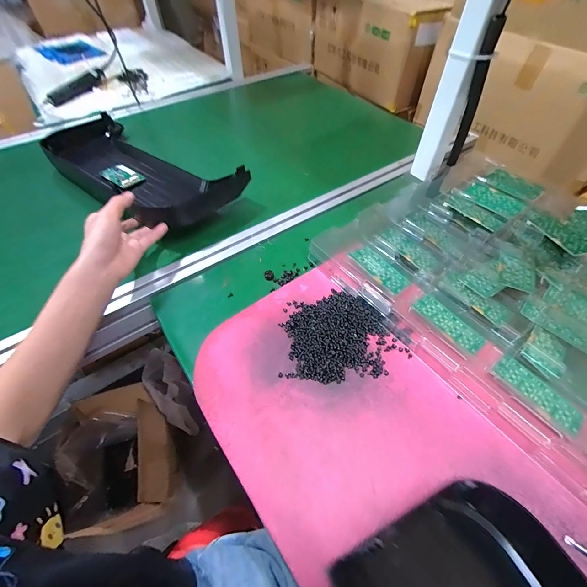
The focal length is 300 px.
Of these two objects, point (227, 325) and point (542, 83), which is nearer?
point (227, 325)

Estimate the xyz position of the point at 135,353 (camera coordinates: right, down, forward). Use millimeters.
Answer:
(-550, 208, 1058)

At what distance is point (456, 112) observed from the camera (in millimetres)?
519

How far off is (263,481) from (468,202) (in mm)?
534

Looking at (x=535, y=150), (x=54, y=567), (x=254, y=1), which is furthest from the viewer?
(x=254, y=1)

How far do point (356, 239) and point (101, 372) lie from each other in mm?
1006

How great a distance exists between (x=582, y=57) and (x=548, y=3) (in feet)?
0.448

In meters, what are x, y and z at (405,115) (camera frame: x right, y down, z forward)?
(0.390, -0.618, 1.057)

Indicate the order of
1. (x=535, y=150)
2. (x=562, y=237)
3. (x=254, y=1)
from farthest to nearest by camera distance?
(x=254, y=1)
(x=535, y=150)
(x=562, y=237)

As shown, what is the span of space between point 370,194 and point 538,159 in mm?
566

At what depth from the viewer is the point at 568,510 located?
0.935 ft

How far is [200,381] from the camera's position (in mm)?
365

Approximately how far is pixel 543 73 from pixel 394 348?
81.9 centimetres

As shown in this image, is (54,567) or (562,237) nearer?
(54,567)

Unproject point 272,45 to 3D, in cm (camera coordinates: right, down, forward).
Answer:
(-10.4, -121.6, 149.3)

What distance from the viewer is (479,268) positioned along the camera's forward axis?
44.5 centimetres

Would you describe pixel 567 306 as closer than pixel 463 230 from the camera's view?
Yes

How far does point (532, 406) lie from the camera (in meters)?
0.327

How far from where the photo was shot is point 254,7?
1.386 metres

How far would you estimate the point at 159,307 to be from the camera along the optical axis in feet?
1.424

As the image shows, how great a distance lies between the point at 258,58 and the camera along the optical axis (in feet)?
5.123

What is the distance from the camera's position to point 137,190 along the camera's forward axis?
56.2cm

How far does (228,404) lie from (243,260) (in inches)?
8.98
